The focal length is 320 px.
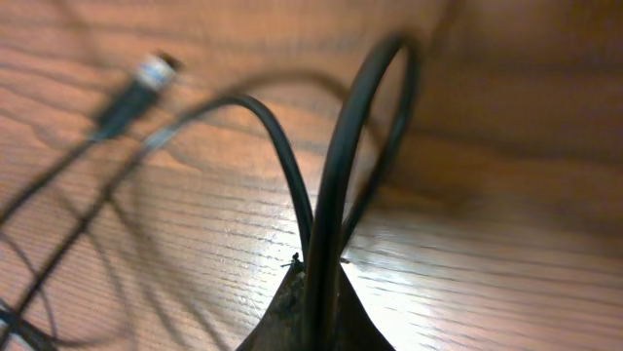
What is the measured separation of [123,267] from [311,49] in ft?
0.47

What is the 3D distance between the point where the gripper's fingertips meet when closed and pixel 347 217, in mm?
36

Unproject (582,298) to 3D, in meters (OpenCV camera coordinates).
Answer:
(0.089, 0.040, 0.101)

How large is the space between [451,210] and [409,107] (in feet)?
0.13

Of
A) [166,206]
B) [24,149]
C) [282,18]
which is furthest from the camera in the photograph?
[24,149]

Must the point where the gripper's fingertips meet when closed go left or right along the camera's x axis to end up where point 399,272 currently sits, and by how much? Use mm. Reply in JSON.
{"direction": "right", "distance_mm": 35}

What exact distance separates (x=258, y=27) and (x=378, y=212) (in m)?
0.09

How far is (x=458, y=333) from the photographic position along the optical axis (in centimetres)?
11.5

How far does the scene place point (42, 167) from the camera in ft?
0.57

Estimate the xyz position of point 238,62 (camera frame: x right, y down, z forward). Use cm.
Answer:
(-2.8, -4.5, 12.9)

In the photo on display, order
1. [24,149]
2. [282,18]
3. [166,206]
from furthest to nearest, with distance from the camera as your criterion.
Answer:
[24,149], [166,206], [282,18]

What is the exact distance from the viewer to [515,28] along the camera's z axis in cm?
9.8

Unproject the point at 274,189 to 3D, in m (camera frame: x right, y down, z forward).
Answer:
(-0.014, 0.006, 0.131)

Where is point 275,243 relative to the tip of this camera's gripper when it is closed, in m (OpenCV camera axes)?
(-0.014, -0.006, 0.039)

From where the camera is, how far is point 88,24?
5.93 inches

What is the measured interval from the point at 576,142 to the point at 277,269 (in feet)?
0.38

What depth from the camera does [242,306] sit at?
144mm

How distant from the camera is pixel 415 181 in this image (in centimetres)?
11.3

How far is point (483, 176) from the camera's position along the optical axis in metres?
0.11

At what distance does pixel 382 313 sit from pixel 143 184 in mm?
123

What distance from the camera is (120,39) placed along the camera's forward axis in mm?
146

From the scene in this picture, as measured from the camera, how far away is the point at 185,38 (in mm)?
135

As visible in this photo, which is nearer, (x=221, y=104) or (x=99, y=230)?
(x=221, y=104)

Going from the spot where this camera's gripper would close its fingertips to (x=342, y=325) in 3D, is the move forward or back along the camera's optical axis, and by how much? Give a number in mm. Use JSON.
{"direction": "back", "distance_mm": 30}

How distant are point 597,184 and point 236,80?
13.0 centimetres

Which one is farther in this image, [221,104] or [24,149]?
[24,149]

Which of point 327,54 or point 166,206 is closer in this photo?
point 327,54
